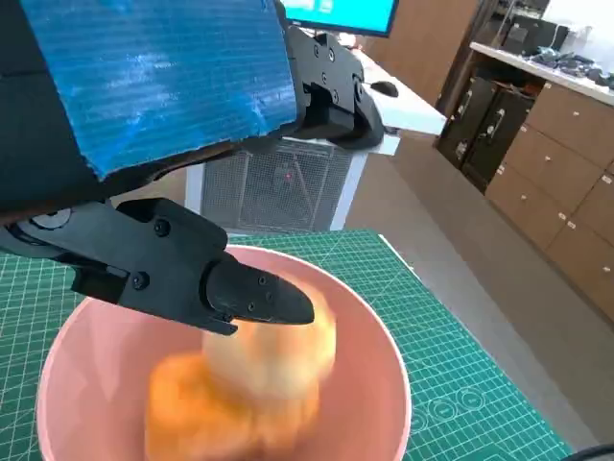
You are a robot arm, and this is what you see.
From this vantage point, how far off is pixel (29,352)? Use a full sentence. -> In camera coordinates, pixel (29,352) has a depth of 0.282 metres.
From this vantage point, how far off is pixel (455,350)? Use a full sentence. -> In camera coordinates, pixel (455,350) has a depth of 0.398 metres.
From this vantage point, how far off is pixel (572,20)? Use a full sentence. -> In camera coordinates, pixel (572,20) has a depth of 2.381 metres.
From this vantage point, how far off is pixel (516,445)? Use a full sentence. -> In camera coordinates, pixel (516,445) has a depth of 0.318 metres.
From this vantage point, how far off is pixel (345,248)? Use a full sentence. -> In camera coordinates, pixel (345,248) has a depth of 0.513 metres.
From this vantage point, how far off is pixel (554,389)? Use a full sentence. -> In camera coordinates, pixel (554,389) has a depth of 1.340 metres.
